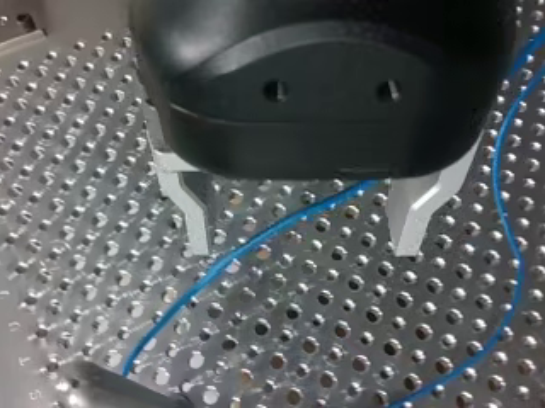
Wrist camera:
the spot at (510, 111) or the spot at (404, 368) farther away	The spot at (510, 111).
the spot at (118, 24) minus the spot at (261, 199) depth	5.2 cm.
the spot at (62, 17) or the spot at (126, 254) nearer camera	The spot at (126, 254).
the spot at (378, 184) camera distance	32.6 cm.
Euclidean distance the spot at (378, 184) to the spot at (62, 17)	25.3 cm.
